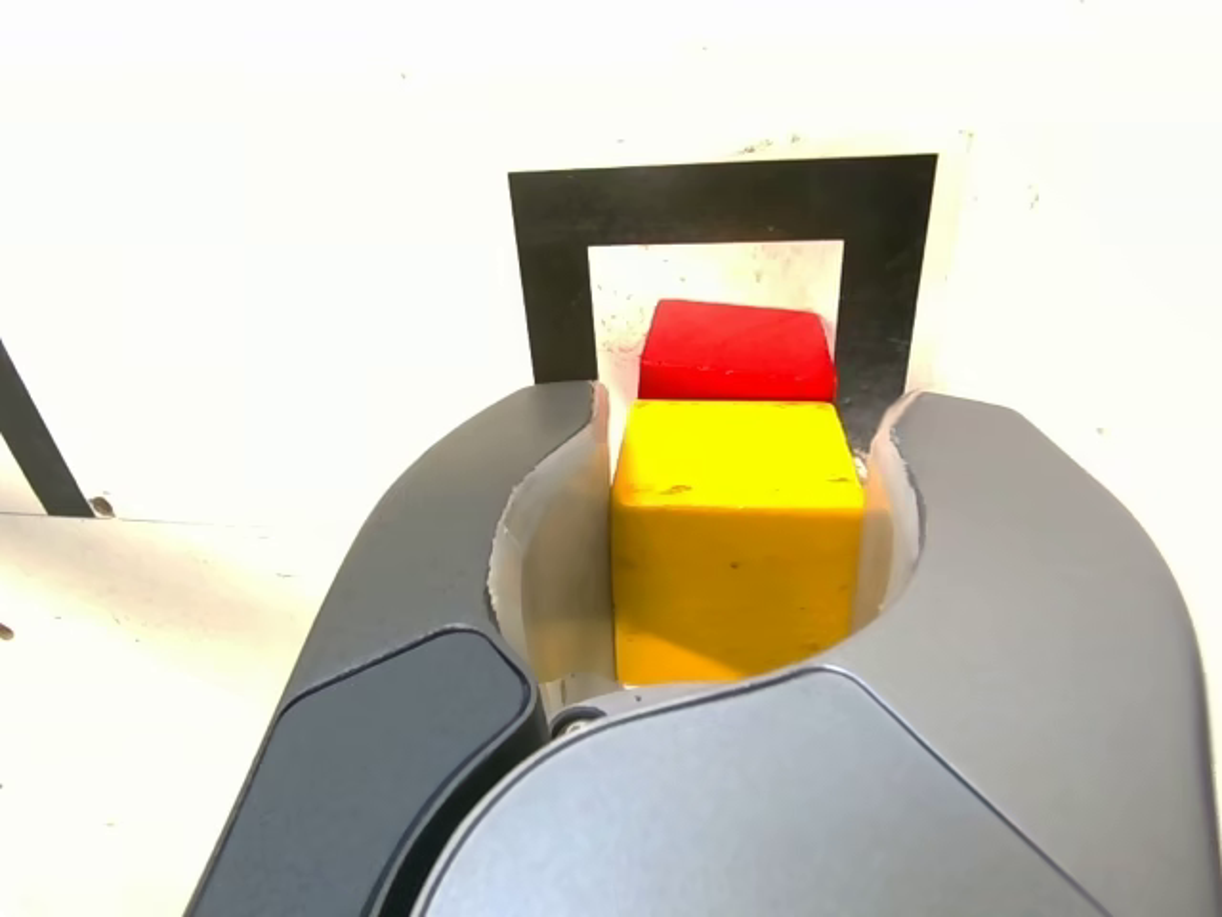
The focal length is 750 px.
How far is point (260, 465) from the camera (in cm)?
23.8
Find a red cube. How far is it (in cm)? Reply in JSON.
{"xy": [711, 352], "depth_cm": 16.1}
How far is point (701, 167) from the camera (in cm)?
17.0
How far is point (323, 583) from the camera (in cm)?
26.2
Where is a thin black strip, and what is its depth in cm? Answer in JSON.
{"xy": [69, 501], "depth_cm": 26.2}
